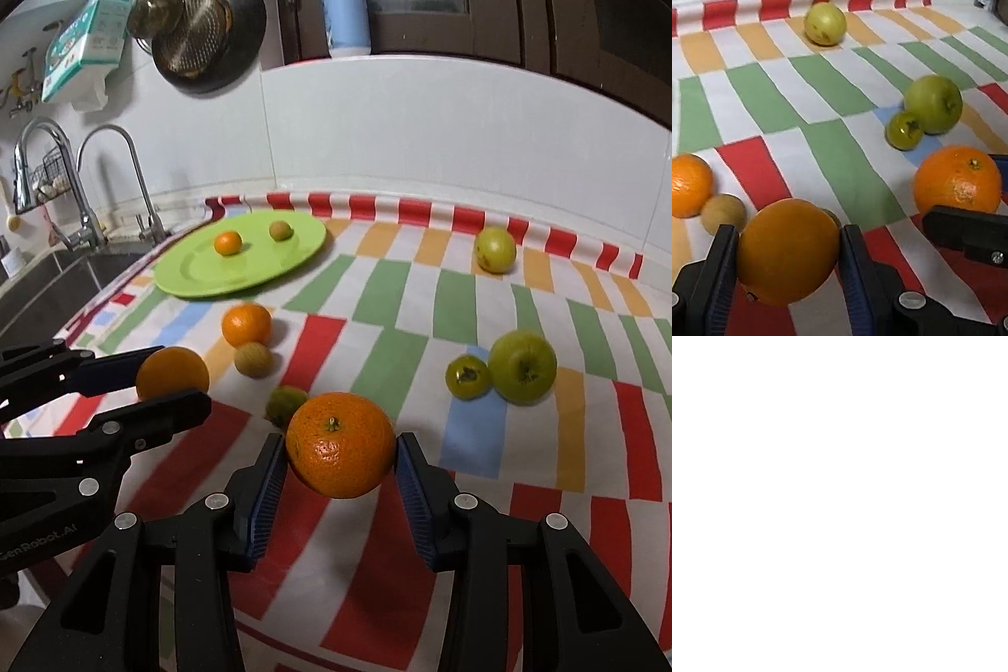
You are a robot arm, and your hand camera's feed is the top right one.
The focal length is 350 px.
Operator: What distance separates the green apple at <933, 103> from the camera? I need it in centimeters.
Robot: ~26.0 centimeters
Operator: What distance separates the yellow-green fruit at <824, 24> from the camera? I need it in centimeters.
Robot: ~37.9 centimeters
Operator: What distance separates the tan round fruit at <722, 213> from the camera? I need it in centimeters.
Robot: ~19.7 centimeters
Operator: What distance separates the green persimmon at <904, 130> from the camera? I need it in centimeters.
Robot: ~25.5 centimeters
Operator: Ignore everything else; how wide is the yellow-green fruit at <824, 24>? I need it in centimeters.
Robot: ~4.9 centimeters
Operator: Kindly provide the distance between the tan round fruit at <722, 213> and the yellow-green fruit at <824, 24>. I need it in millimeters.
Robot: ~263 millimeters
